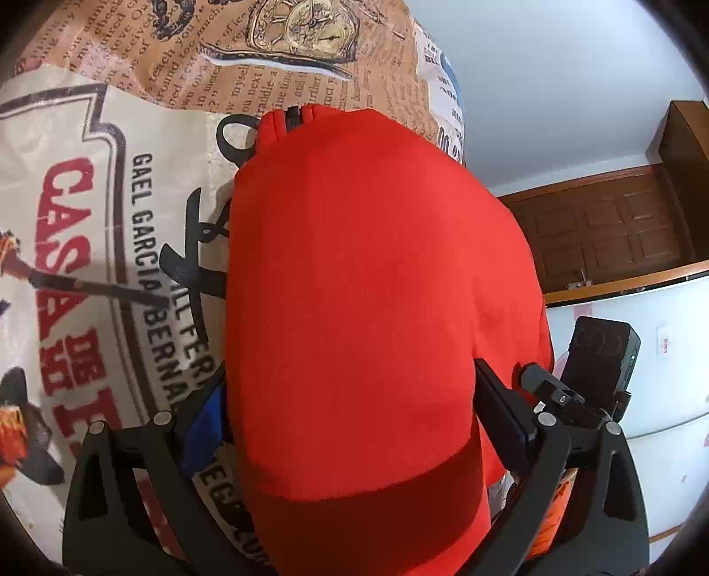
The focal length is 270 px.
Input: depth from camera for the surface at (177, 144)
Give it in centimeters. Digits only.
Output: 10.7
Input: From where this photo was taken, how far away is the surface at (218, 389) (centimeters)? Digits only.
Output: 8.3
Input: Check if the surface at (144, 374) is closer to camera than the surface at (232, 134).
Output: yes
